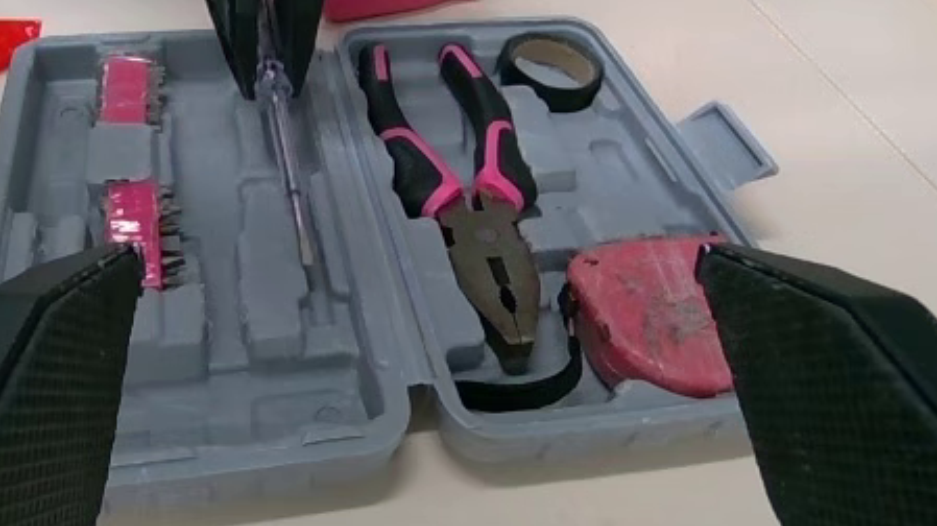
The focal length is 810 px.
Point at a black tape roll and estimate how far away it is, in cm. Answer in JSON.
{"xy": [574, 61], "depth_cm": 34.7}
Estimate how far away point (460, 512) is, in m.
0.214
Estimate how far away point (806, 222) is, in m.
0.304
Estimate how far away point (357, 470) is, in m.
0.212
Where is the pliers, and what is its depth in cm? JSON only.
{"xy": [491, 259], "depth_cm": 25.9}
